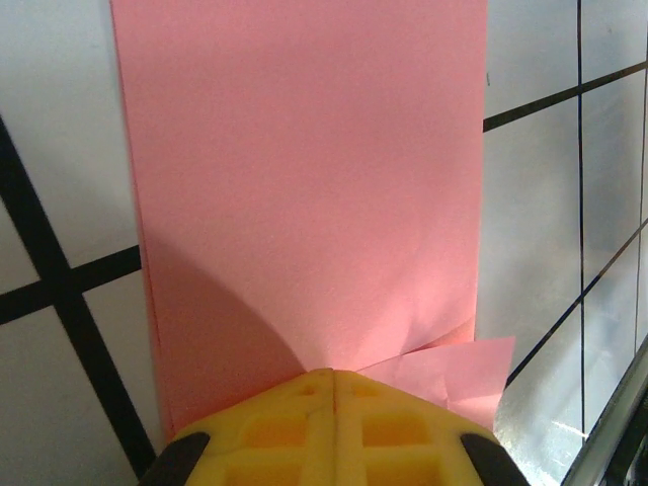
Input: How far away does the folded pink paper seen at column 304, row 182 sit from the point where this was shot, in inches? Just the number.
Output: 3.3
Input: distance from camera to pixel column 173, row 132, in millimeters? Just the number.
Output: 66
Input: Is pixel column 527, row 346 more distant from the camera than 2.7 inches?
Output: yep
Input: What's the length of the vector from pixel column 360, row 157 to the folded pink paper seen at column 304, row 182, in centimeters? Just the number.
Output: 1.8
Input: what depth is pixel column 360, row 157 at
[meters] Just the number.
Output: 0.094
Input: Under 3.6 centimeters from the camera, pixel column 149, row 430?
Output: nope
